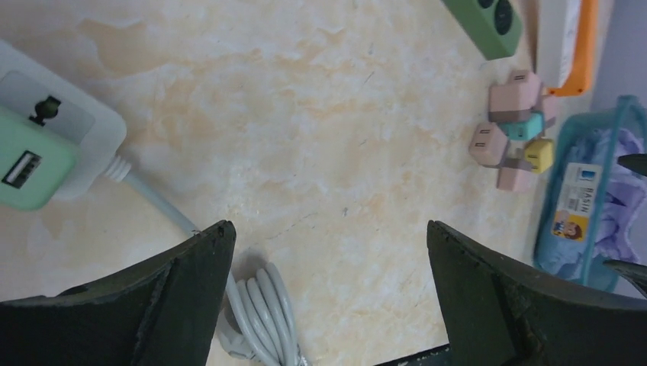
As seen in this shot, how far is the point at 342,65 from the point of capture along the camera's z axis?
0.27 meters

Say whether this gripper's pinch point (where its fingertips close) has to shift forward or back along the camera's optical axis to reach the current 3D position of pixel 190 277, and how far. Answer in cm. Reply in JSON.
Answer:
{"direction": "back", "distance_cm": 4.7}

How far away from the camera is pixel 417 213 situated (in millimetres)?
362

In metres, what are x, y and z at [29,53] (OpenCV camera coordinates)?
(-0.145, -0.063, 0.158)

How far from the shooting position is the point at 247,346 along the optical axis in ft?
0.72

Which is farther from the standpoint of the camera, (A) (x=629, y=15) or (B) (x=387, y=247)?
(A) (x=629, y=15)

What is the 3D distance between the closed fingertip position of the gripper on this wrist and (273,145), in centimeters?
11.4

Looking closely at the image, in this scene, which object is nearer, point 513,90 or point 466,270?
point 466,270

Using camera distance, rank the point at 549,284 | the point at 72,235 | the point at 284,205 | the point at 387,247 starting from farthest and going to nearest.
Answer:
the point at 387,247 > the point at 284,205 > the point at 72,235 > the point at 549,284

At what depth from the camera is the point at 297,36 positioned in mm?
243

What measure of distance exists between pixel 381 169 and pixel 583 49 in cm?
39.2

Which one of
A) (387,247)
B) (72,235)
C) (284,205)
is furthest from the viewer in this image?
(387,247)

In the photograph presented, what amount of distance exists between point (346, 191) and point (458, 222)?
0.20 meters

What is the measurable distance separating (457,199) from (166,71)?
0.34 m

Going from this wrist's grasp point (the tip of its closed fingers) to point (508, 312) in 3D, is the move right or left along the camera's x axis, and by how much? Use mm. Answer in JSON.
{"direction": "right", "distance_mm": 44}

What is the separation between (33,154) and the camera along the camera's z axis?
4.26 inches

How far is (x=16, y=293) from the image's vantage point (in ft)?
0.55

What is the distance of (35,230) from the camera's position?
0.17 m

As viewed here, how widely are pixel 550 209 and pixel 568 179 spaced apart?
2.38 inches

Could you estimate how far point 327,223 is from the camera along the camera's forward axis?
0.940 ft

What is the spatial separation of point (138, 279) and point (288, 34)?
0.677 ft

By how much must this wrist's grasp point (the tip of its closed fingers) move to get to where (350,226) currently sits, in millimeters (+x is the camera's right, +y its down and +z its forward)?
(20, 20, 155)

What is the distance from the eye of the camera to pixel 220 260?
130 millimetres

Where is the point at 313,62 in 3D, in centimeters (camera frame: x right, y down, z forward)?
(-1.2, -9.3, 25.5)

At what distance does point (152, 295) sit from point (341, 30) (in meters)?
0.24

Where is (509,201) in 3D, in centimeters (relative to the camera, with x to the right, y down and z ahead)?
(27.3, 2.8, 49.6)

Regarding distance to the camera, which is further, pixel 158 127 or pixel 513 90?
pixel 513 90
